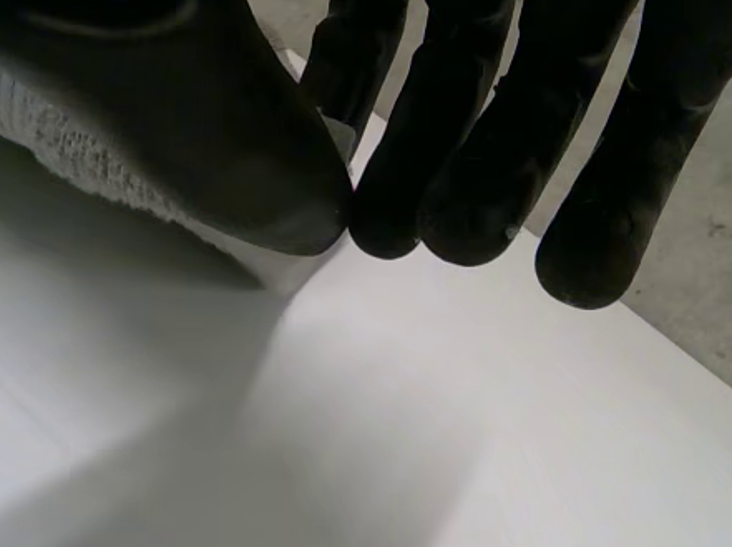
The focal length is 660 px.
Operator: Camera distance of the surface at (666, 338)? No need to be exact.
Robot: 61 centimeters
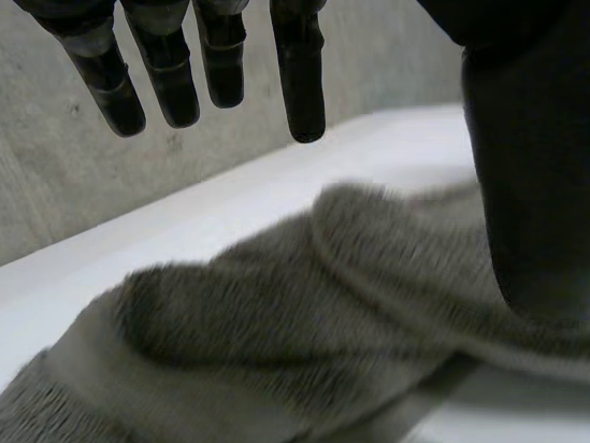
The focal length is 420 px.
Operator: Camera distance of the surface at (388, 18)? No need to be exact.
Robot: 93 centimeters
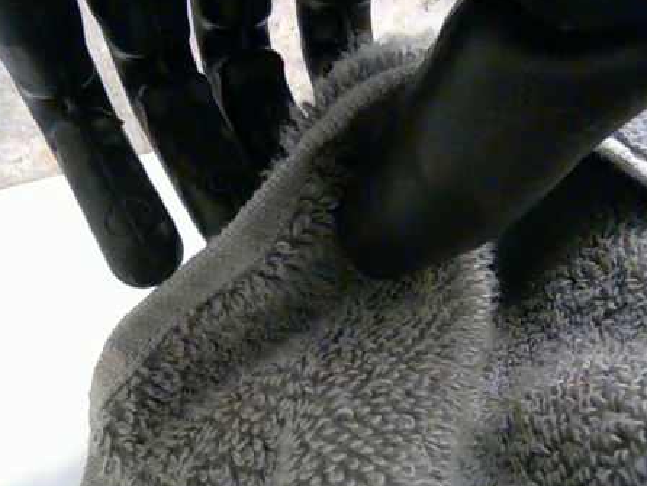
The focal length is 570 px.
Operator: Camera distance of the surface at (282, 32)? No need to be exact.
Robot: 67 centimeters
